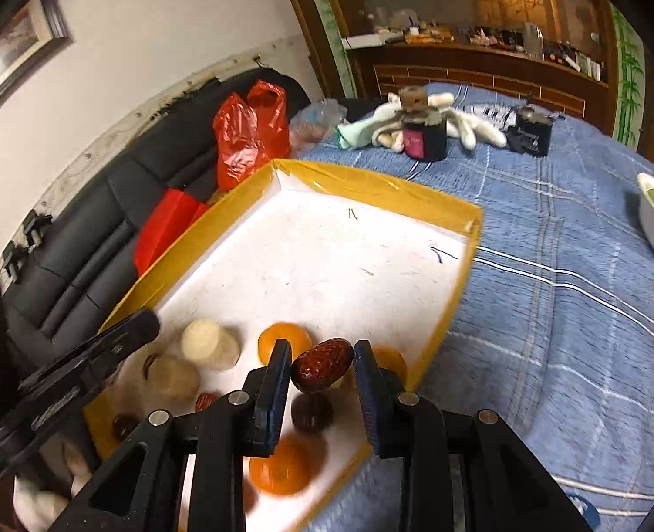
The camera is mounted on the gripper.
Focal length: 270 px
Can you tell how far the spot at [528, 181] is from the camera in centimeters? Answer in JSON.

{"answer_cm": 23.0}

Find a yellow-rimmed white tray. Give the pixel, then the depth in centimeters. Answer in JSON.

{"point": [367, 186], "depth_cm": 23.3}

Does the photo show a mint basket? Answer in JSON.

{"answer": false}

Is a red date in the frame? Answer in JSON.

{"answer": true}

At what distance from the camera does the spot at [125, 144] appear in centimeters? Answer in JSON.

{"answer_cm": 84.4}

